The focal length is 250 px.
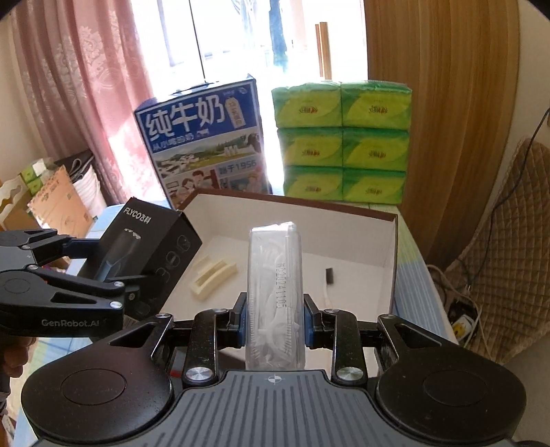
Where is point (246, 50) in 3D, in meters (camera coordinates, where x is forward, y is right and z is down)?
(1.428, -0.189, -1.297)

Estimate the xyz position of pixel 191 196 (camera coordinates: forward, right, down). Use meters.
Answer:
(0.441, -0.148, -0.074)

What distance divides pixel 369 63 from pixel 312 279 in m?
0.453

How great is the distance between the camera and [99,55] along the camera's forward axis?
914 mm

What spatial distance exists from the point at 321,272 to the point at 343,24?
0.642m

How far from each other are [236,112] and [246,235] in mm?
233

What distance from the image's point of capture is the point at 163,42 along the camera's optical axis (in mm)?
1050

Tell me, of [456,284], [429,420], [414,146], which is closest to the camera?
[429,420]

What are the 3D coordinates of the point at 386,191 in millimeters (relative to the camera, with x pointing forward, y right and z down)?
(500, 237, -97)

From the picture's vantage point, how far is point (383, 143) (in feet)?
1.436

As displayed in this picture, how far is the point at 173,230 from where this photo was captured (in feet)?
0.627

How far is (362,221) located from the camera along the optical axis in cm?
36.0

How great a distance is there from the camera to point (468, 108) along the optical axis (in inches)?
18.19

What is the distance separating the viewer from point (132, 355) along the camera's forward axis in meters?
0.059

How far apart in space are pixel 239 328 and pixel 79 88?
1.696 metres

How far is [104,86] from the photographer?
104.9cm

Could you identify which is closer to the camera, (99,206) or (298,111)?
(298,111)

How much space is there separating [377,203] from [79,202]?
4.863 ft

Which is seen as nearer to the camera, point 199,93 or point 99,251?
point 99,251

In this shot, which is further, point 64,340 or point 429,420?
point 64,340

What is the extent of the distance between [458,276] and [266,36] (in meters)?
1.907

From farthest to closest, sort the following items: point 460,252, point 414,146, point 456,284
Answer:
point 460,252 > point 456,284 > point 414,146

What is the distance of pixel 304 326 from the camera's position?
11.0 cm
